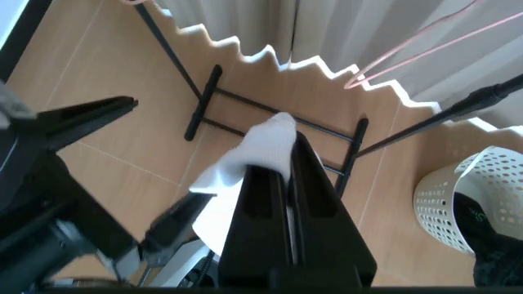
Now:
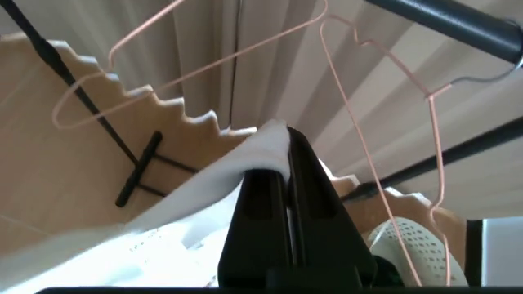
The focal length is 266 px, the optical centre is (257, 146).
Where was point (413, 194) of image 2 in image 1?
[511, 128]
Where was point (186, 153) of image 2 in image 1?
[247, 86]
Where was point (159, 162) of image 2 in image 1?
[222, 97]
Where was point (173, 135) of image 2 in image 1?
[232, 69]
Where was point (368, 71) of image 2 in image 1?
out of view
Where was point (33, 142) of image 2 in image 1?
[107, 82]
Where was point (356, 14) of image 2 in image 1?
out of view
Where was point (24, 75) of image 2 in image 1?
[90, 18]
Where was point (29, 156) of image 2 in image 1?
[106, 95]
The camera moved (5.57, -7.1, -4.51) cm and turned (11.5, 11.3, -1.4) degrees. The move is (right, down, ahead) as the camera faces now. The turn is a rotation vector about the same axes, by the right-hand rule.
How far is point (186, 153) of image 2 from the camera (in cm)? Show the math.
Same point in image 1: (247, 86)
Lens distortion: small
Corrected for the turn = (247, 86) rotated by (-11.5, -11.3, 1.4) degrees = (195, 139)
Parallax in y = 139 - 153 = -14 px
Pixels from centre = 139 - 146 = -7 px
Depth = (focal length × move down - pixels from centre × move ahead) / parallax = (266 × (-7.1) - (-7) × (-4.51)) / (-14) = (-1888.6 - 31.57) / (-14) = -1920.17 / (-14) = 137.2 cm
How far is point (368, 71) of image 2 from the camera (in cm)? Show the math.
Same point in image 1: out of view, so can't triangulate
Estimated depth ≈ 75.4 cm
